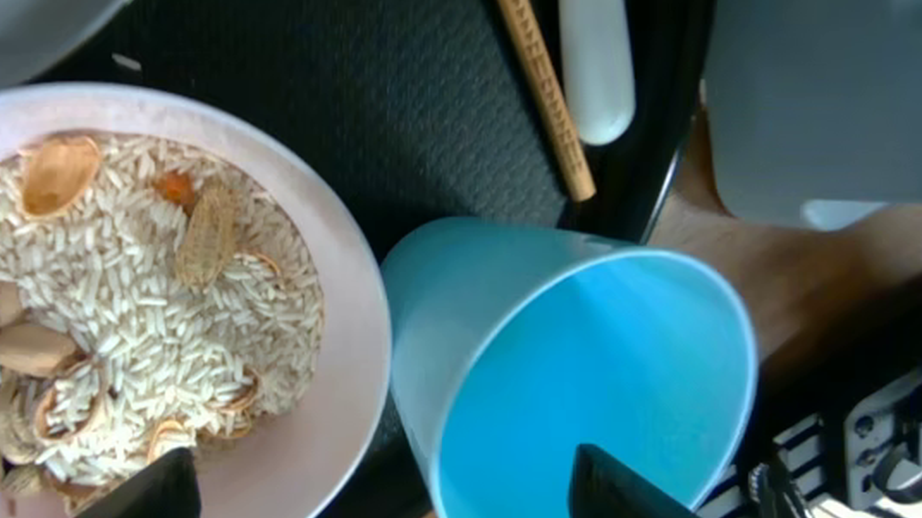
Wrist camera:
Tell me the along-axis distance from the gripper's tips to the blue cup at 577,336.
2.8 inches
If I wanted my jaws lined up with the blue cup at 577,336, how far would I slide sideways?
Right by 2.2 inches
